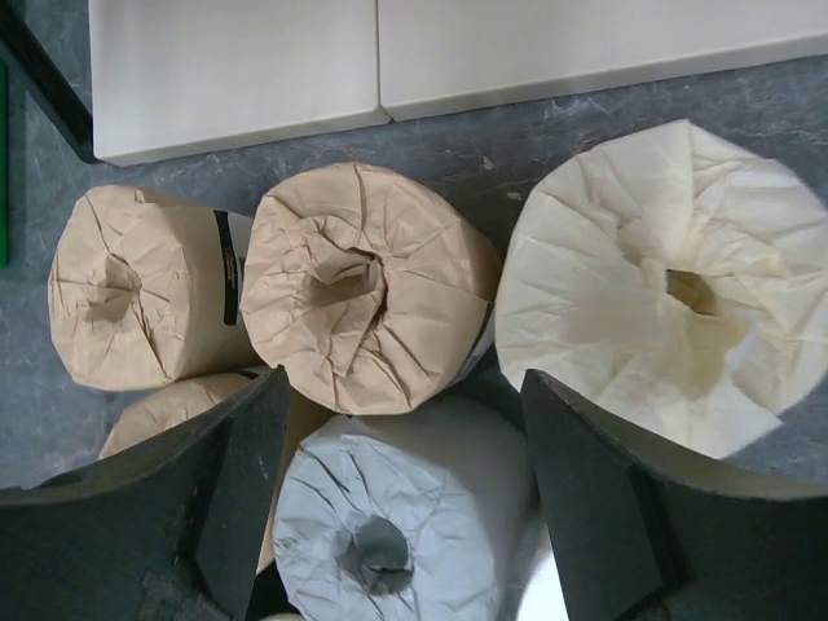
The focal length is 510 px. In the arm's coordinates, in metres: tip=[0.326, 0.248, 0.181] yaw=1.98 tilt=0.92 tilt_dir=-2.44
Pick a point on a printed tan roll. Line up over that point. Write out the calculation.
Printed tan roll: at (371, 281)
Where the gripper would land: (458, 362)
Offset right in the image ≈ -0.041 m
Offset up in the image ≈ 0.034 m
Image right, in the arm's axes = (cos(yaw), sin(yaw)) = (cos(1.98), sin(1.98)) = (-0.398, 0.917)
Image up, in the arm's axes = (-sin(yaw), cos(yaw)) = (-0.917, -0.398)
Move = offset right * image right + offset up * image up = -0.041 * (-0.398, 0.917) + 0.034 * (-0.917, -0.398) = (-0.015, -0.051) m
Target = tip + move = (0.326, 0.248) + (-0.015, -0.051) = (0.311, 0.197) m
Distance to move = sqrt((-0.015)^2 + (-0.051)^2) = 0.053 m
Lined up before moving (within 0.02 m)? 0.053 >= 0.02, so no
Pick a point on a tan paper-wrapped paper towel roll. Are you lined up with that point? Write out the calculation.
Tan paper-wrapped paper towel roll: at (145, 278)
Where the gripper would land: (458, 362)
Offset right in the image ≈ -0.159 m
Offset up in the image ≈ 0.038 m
Image right, in the arm's axes = (cos(yaw), sin(yaw)) = (cos(1.98), sin(1.98)) = (-0.398, 0.917)
Image up, in the arm's axes = (-sin(yaw), cos(yaw)) = (-0.917, -0.398)
Move = offset right * image right + offset up * image up = -0.159 * (-0.398, 0.917) + 0.038 * (-0.917, -0.398) = (0.028, -0.161) m
Target = tip + move = (0.326, 0.248) + (0.028, -0.161) = (0.354, 0.087) m
Distance to move = sqrt(0.028^2 + (-0.161)^2) = 0.163 m
Lined up (within 0.02 m)? 0.163 >= 0.02, so no
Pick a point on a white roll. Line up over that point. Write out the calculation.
White roll: at (404, 511)
Where the gripper would land: (458, 362)
Offset right in the image ≈ -0.022 m
Offset up in the image ≈ -0.063 m
Image right, in the arm's axes = (cos(yaw), sin(yaw)) = (cos(1.98), sin(1.98)) = (-0.398, 0.917)
Image up, in the arm's axes = (-sin(yaw), cos(yaw)) = (-0.917, -0.398)
Move = offset right * image right + offset up * image up = -0.022 * (-0.398, 0.917) + (-0.063) * (-0.917, -0.398) = (0.067, 0.005) m
Target = tip + move = (0.326, 0.248) + (0.067, 0.005) = (0.393, 0.253) m
Distance to move = sqrt(0.067^2 + 0.005^2) = 0.067 m
Lined up before moving (within 0.02 m)? 0.067 >= 0.02, so no
